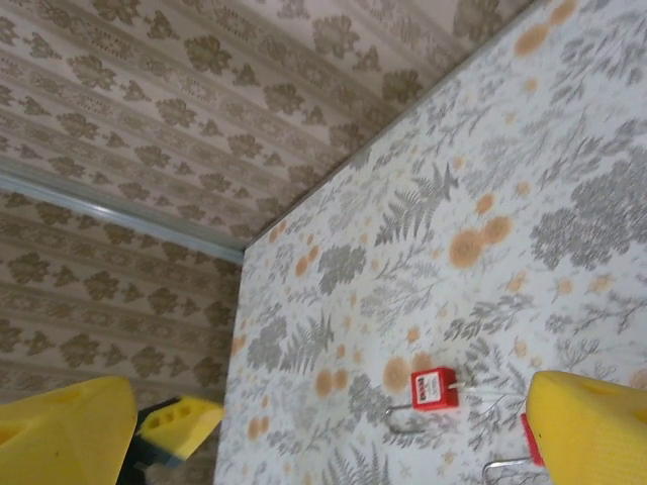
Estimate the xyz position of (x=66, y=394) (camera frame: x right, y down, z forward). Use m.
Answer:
(-0.054, 0.032, 0.081)

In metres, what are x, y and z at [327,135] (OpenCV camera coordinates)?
(0.001, -0.197, 0.733)

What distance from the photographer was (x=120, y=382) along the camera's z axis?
87 millimetres

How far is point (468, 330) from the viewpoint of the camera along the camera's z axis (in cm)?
41.7

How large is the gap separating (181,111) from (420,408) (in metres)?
0.605

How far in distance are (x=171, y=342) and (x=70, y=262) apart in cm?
27.6

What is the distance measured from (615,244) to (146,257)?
0.914 metres

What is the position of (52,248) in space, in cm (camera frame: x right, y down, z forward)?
(-58.1, 1.2, 82.7)

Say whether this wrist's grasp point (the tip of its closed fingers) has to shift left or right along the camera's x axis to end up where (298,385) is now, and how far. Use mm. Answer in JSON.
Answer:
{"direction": "left", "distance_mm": 46}

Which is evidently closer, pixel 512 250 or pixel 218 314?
pixel 512 250

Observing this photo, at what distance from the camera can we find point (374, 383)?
0.503 metres

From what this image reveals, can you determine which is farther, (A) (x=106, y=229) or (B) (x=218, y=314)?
(B) (x=218, y=314)

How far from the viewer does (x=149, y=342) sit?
0.872 meters

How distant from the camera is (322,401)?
57.3 centimetres

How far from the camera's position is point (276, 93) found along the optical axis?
0.654 metres

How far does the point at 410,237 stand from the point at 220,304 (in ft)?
2.085

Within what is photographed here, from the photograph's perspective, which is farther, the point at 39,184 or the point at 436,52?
the point at 39,184

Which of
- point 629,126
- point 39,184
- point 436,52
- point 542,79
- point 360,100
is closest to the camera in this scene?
point 629,126

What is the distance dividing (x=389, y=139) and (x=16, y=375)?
0.790 meters

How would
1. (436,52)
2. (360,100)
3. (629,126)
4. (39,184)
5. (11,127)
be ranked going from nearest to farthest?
(629,126), (436,52), (360,100), (11,127), (39,184)

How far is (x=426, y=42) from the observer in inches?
22.40

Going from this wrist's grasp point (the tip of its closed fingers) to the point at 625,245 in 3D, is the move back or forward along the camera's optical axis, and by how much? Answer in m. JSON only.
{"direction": "forward", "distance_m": 0.229}

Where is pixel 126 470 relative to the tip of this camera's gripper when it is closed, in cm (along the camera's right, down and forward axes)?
(-15.2, 13.7, 20.2)

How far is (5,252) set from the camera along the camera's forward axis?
0.775 m

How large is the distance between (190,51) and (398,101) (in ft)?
1.108

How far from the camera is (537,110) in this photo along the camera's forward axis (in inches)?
17.08

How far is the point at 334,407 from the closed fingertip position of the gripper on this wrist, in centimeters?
49.7
